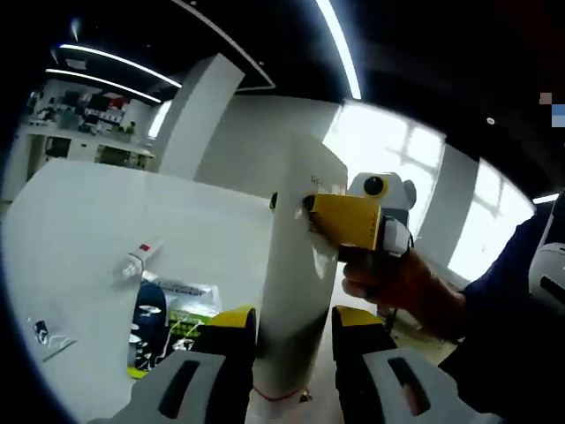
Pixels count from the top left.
As seen in the photo, which lies farther from the camera: point (301, 371) or the green box seen at (190, 322)?
Answer:
The green box seen at (190, 322) is further away.
is the dark blue bottle seen at (150, 311) further away than 8 cm from cam
Answer:
yes
How far is the tall white tube seen at (298, 247) from me, looking through this camera?
Answer:
It's roughly 8.6 cm from the lens.
Camera distance of point (276, 167)?
Answer:
It's 271.5 cm away.
Estimate, in the real 3D scene, the distance from the dark blue bottle seen at (150, 311) to the green box seen at (190, 322).
Answer:
They're about 5.0 cm apart.
What's the as-the-crow-flies distance from the tall white tube seen at (298, 247) to point (301, 371)?
Answer:
7.3 cm
